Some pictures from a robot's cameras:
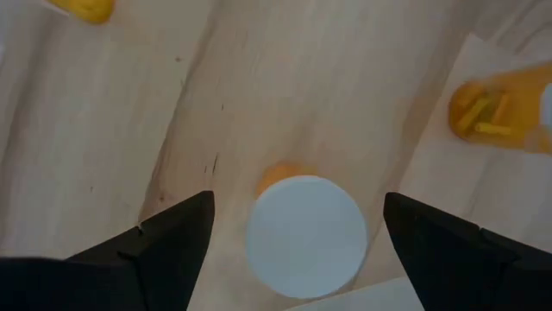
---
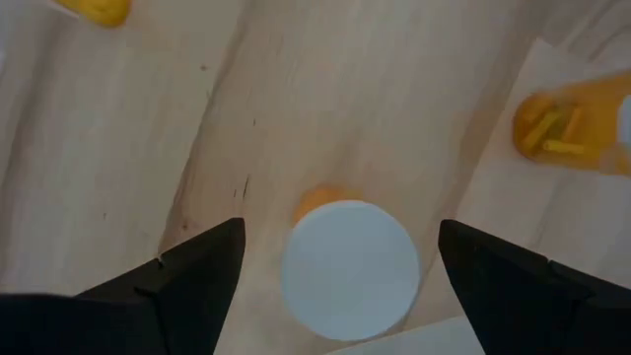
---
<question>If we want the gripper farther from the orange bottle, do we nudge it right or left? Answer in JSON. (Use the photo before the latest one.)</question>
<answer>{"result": "left"}</answer>
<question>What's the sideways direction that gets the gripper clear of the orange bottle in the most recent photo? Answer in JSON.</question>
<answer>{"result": "left"}</answer>
